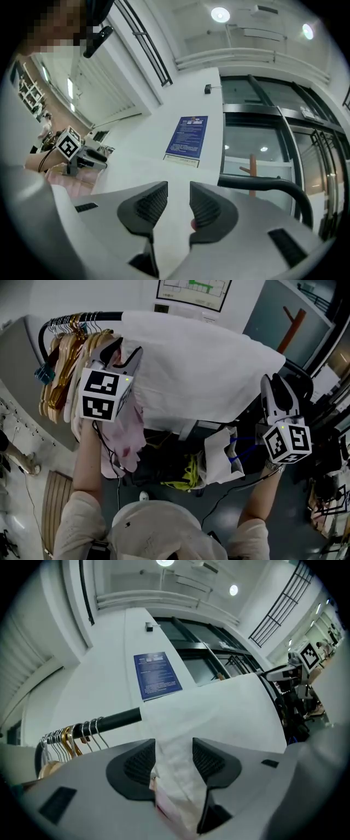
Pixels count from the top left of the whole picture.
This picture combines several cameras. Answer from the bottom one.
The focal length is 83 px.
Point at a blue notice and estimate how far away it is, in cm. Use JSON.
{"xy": [158, 675], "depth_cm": 62.4}
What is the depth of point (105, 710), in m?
0.45
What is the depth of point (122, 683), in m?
0.55
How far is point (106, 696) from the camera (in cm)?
48.6
